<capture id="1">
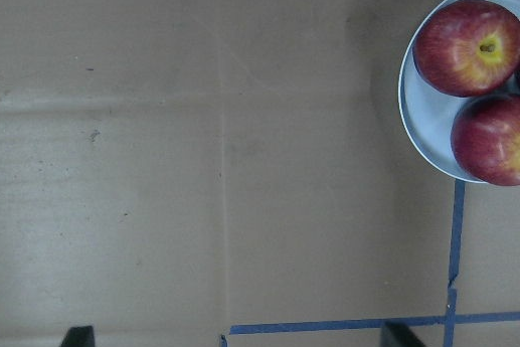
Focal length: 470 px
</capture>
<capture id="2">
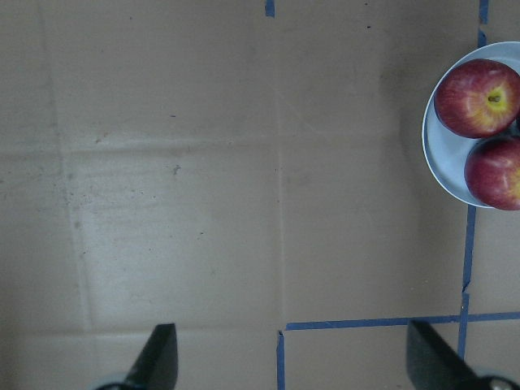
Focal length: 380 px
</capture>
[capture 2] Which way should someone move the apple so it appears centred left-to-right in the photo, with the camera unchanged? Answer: left
